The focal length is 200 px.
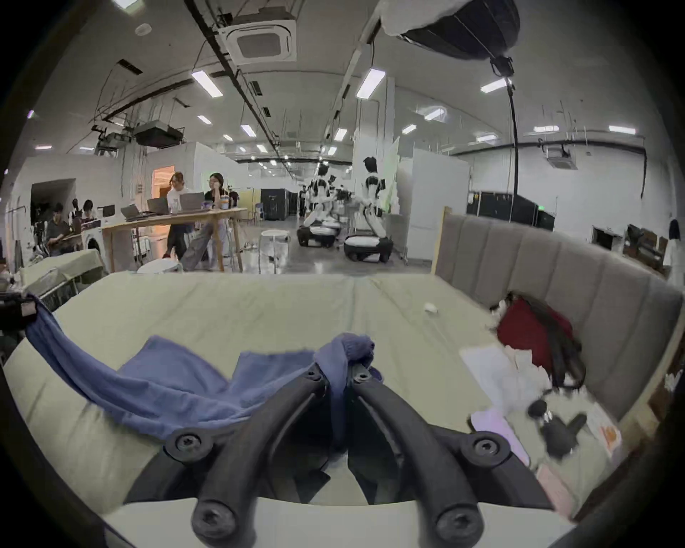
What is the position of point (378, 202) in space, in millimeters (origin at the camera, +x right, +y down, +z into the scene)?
(528, -1060, 2847)

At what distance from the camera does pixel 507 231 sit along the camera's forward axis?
0.561 meters

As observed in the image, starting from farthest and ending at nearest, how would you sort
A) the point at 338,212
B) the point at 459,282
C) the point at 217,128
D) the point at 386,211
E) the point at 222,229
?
1. the point at 217,128
2. the point at 338,212
3. the point at 386,211
4. the point at 222,229
5. the point at 459,282

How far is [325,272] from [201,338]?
202.0cm

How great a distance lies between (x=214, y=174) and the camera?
1.963 m

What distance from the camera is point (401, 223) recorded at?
3.174 meters

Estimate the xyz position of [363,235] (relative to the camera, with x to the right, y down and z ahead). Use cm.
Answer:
(31.3, -58.2, 300.2)

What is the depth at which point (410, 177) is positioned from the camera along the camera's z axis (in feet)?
9.032

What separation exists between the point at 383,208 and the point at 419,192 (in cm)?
70.8

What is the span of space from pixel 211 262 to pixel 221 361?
2697mm

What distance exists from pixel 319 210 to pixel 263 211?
491.6 cm

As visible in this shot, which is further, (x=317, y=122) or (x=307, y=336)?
(x=317, y=122)

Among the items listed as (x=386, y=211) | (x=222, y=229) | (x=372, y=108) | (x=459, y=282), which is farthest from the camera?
(x=372, y=108)

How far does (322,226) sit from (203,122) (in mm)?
8026

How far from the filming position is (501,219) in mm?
2937

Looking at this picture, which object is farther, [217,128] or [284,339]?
[217,128]

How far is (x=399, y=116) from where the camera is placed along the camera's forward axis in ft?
19.380

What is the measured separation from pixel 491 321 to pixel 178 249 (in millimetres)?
2988

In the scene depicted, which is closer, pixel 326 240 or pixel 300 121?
pixel 326 240

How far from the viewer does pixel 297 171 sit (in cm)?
775.7

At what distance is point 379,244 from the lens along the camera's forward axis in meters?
2.775

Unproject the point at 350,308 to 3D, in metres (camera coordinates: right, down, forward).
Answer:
(0.026, 0.111, 0.651)

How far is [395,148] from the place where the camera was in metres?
3.020
